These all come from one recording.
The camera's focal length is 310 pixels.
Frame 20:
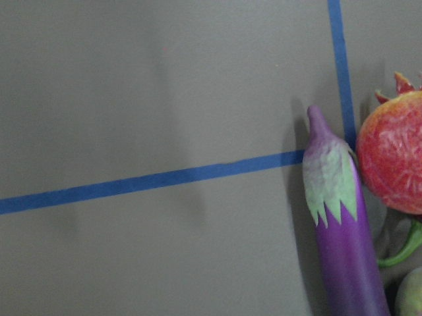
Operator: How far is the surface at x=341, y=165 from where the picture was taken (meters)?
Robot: ~0.199 metres
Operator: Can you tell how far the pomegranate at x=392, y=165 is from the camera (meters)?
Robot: ~0.184 metres
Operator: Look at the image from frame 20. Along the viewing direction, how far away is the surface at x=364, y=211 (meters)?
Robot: ~0.202 metres
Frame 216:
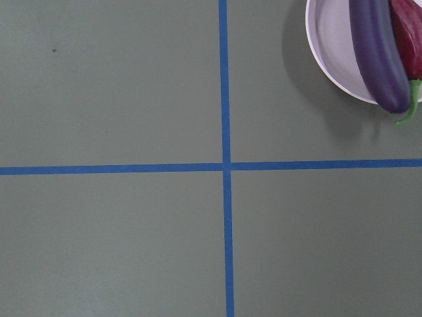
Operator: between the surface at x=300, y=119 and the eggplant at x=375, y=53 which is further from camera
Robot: The surface at x=300, y=119
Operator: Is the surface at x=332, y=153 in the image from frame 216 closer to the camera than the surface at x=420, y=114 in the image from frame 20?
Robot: No
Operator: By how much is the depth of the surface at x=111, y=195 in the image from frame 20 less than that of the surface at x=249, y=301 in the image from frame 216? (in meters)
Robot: 0.178 metres
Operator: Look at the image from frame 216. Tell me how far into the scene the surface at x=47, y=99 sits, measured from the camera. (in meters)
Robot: ~0.392 metres
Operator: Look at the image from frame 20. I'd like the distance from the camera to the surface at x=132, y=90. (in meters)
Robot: ~0.207 metres
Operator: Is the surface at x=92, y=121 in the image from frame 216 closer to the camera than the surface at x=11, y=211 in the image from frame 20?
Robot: No
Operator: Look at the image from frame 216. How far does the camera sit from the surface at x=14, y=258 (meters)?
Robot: ~0.400 metres
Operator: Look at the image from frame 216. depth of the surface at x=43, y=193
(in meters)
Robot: ~0.395 metres
